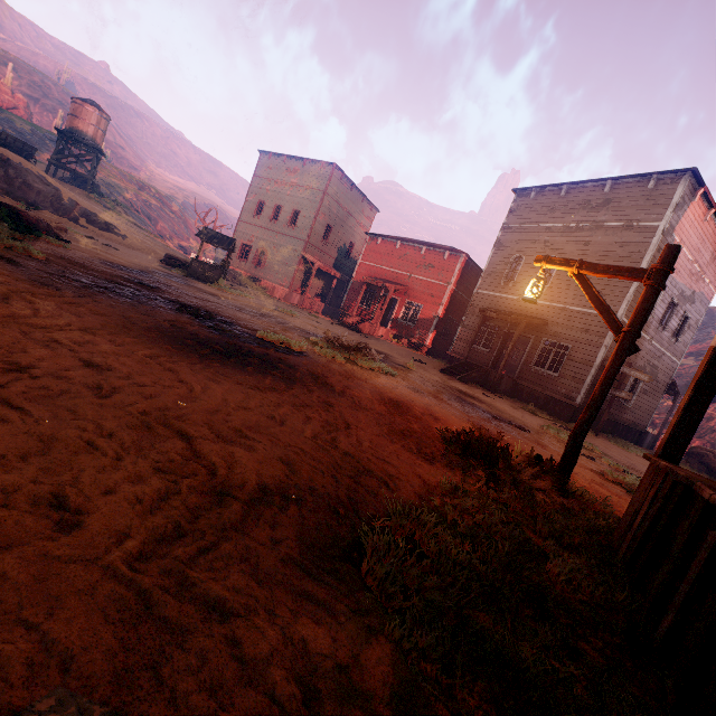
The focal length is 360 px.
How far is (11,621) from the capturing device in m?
1.06

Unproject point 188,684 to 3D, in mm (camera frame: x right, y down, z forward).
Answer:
(-511, 983, 1079)

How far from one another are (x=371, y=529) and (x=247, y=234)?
1279 inches

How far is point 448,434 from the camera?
415 centimetres

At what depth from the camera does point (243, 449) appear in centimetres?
264

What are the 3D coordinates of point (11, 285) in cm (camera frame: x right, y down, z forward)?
(-413, -86, 427)

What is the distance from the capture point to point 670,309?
17172 mm

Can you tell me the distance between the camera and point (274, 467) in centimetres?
253

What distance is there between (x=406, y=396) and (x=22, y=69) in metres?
89.2

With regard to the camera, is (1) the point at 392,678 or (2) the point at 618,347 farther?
(2) the point at 618,347

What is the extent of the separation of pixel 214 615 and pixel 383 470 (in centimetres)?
206

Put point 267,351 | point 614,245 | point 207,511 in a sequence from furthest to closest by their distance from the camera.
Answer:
point 614,245 > point 267,351 > point 207,511

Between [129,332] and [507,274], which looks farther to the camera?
[507,274]

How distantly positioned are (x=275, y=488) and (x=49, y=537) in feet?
3.71

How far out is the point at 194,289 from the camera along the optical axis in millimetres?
11789

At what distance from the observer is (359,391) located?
625 cm

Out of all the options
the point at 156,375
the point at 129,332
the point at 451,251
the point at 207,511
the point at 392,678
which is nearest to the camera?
the point at 392,678

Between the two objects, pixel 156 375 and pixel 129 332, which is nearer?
pixel 156 375

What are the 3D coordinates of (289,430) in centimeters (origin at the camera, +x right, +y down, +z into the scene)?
(-63, 66, 329)

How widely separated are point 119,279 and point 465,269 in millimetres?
20168

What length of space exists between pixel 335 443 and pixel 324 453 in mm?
287

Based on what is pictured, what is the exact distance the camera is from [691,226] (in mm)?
15516

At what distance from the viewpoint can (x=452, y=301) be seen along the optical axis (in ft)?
77.5
